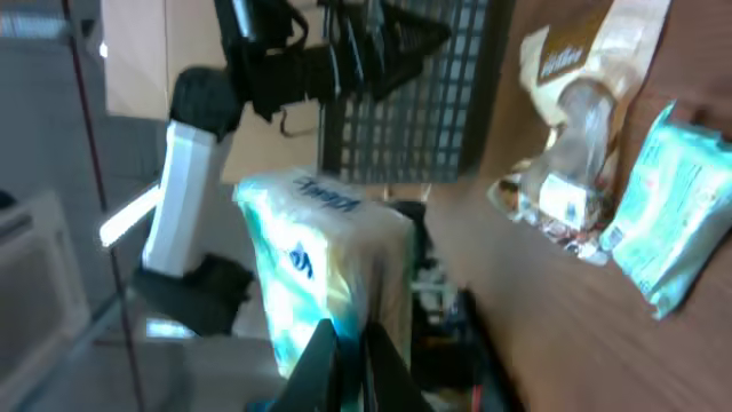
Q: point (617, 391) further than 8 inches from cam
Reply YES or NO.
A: YES.
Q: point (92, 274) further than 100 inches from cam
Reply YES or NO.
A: YES.
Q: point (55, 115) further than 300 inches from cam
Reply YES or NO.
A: NO.
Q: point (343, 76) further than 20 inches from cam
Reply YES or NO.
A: NO.
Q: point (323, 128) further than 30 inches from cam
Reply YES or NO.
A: NO.
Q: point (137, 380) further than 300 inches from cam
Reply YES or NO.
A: NO.
